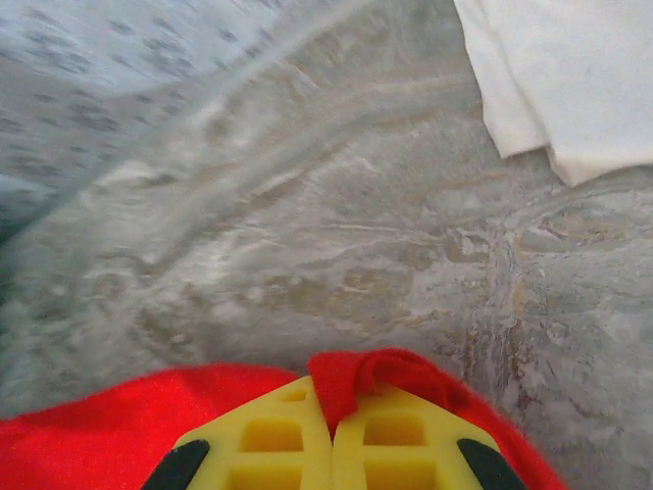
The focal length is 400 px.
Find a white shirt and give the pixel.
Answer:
[571,71]

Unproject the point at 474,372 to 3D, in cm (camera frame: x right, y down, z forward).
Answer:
(8.7, 7.5, 23.6)

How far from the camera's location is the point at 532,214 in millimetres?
233

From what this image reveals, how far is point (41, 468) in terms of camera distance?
303 mm

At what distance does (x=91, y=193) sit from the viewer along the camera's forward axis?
45.5 centimetres

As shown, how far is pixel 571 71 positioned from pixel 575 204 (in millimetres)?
73

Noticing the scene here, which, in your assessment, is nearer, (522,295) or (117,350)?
(522,295)

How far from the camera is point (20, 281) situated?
0.503m

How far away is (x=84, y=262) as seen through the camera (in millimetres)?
442

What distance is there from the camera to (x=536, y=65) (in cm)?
22.7

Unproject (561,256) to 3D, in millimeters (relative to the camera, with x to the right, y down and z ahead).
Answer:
(132, 6, 223)

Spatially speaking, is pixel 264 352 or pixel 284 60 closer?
pixel 264 352

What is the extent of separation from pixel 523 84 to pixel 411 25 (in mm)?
104

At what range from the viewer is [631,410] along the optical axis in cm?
19.8

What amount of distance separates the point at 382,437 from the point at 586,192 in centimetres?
21.1

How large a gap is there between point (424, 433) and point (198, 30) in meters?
0.379

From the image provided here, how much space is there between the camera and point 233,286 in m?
0.334

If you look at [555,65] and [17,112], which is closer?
[555,65]
